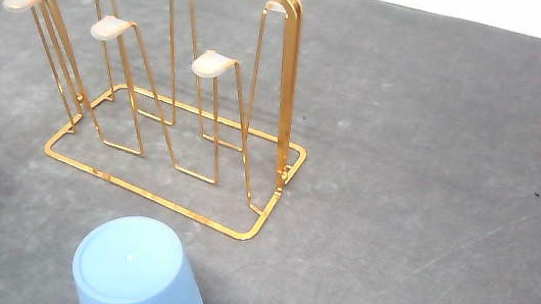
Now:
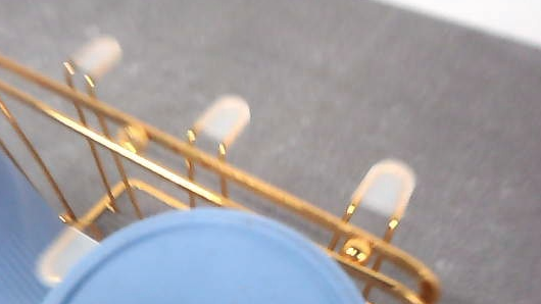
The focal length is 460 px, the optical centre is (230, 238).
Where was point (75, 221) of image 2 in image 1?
[83, 106]
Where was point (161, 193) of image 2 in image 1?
[146, 90]
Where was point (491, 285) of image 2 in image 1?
[374, 131]
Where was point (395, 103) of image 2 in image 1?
[312, 41]
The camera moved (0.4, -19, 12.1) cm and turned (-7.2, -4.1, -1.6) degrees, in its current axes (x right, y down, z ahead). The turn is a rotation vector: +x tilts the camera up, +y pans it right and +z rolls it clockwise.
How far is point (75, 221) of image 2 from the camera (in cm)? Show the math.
In image 1: (83, 106)
Lens distortion: small
Corrected for the turn = (83, 106) rotated by (7.2, 4.1, 1.6) degrees = (117, 40)
Shift in y = 40 − 221 = -181 px
Pixels from centre = 40 − 238 = -198 px
Depth = (focal length × move down − pixels from centre × move ahead) / shift = (460 × (-19) − (-198) × 12.1) / (-181) = (-8740 − (-2395.8)) / (-181) = -6344.2 / (-181) = 35.1 cm
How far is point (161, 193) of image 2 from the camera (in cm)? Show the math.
In image 1: (146, 90)
Lens distortion: small
Corrected for the turn = (146, 90) rotated by (7.2, 4.1, 1.6) degrees = (181, 23)
Shift in y = 23 − 193 = -170 px
Pixels from centre = 23 − 238 = -215 px
Depth = (focal length × move down − pixels from centre × move ahead) / shift = (460 × (-19) − (-215) × 12.1) / (-170) = (-8740 − (-2601.5)) / (-170) = -6138.5 / (-170) = 36.1 cm
